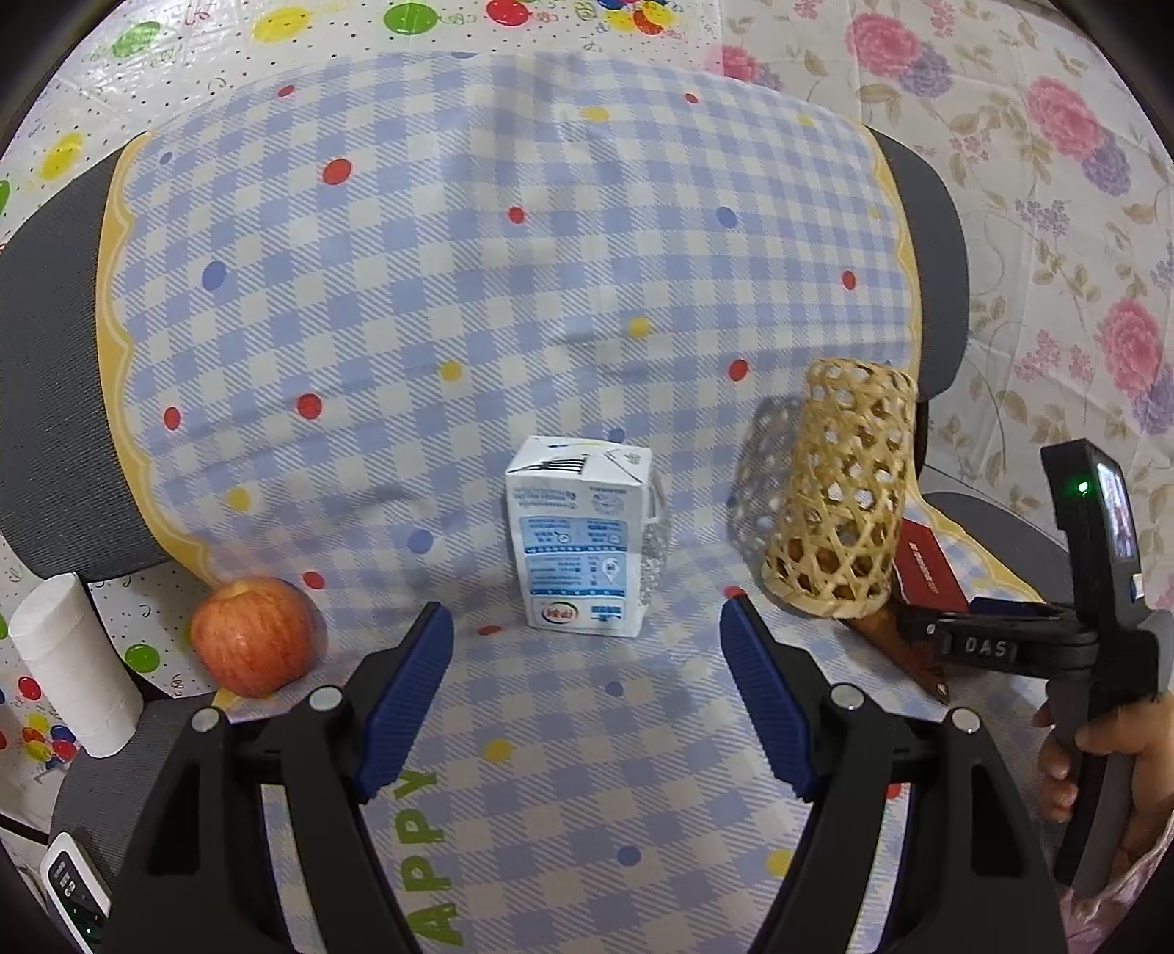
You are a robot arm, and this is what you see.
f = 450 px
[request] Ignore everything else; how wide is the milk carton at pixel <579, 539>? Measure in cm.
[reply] About 7.9 centimetres
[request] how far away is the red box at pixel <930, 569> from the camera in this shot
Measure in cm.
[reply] About 24.9 centimetres
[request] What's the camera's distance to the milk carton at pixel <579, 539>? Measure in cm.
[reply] About 22.8 centimetres
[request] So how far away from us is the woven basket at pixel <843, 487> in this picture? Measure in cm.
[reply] About 21.1 centimetres
